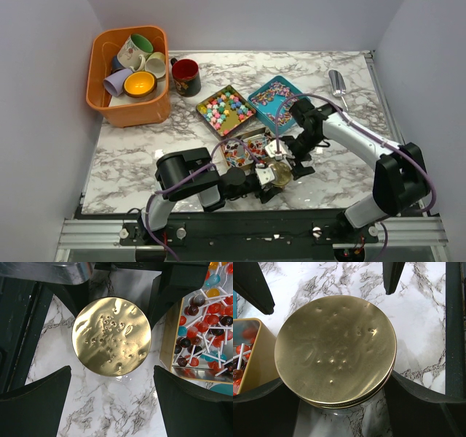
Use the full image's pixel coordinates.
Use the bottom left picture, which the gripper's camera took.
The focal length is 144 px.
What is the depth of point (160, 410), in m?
0.241
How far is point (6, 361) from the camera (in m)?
0.233
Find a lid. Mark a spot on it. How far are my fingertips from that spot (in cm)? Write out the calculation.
Where the fingertips would meet: pixel (111, 369), depth ~ 14.9 cm
Lid: pixel (111, 337), depth ~ 14.4 cm
Forward = object depth - fingertip depth = 14.4 - 14.9 = -0.5 cm
Right of the fingertips ~ 0.0 cm
Down from the fingertips ~ -3.3 cm
Distance = sqrt(forward**2 + right**2 + down**2) = sqrt((-0.5)**2 + 0.0**2 + (-3.3)**2) = 3.3 cm
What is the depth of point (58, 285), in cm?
12.5
